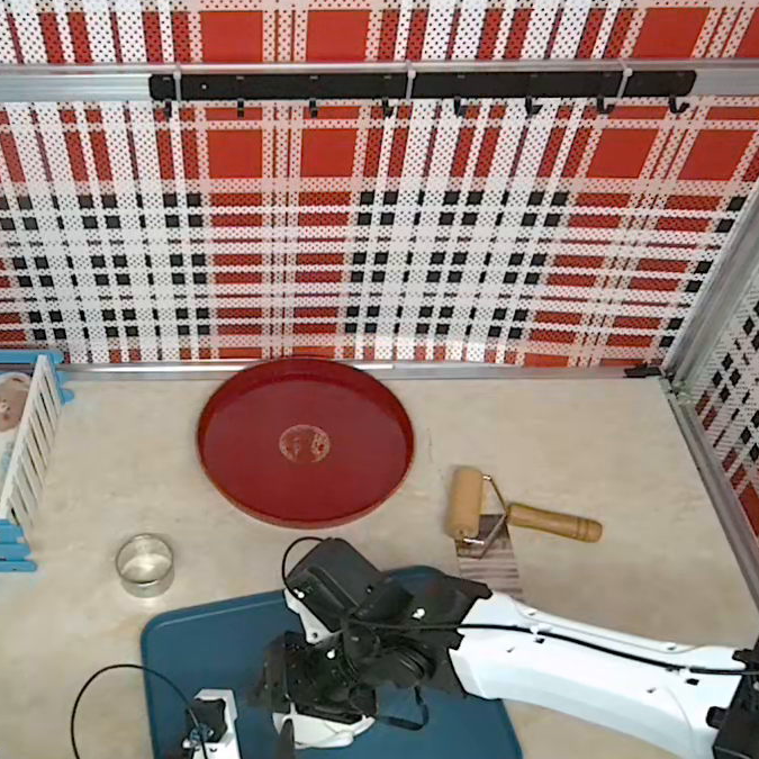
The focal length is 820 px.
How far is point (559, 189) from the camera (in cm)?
105.7
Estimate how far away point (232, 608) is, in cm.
97.4
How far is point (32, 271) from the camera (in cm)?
116.5
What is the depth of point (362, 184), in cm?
105.5
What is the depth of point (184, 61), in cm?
91.1
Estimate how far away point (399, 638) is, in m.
0.605
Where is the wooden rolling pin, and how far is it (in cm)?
(477, 511), 105.1 cm
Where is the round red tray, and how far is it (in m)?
(299, 444), 1.143 m
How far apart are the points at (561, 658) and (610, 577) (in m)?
0.535
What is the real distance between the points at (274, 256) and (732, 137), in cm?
57.9
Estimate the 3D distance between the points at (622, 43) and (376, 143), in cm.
28.5
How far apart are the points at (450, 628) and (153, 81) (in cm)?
65.9
